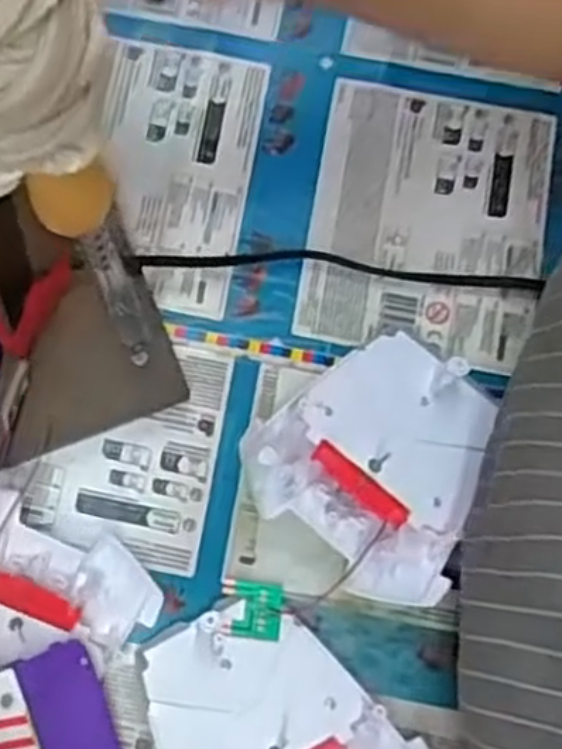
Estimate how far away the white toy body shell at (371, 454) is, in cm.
42.5
